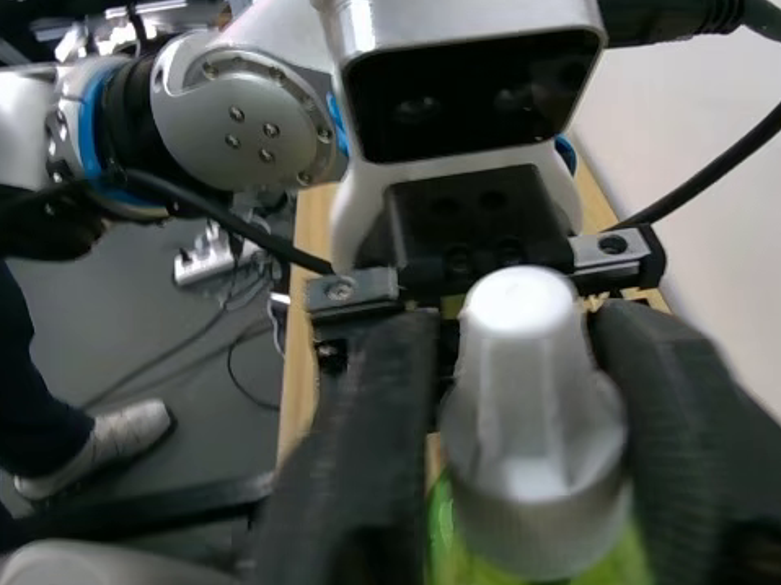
The small white cap @ (x=533, y=424) is at a depth of 8.5 centimeters.
The bottle @ (x=537, y=563) is at a depth of 9.0 centimeters.
Tip to tip, the small white cap @ (x=533, y=424) measures about 4.5 centimeters.
In reality, the small white cap @ (x=533, y=424) is 2.6 centimeters wide.
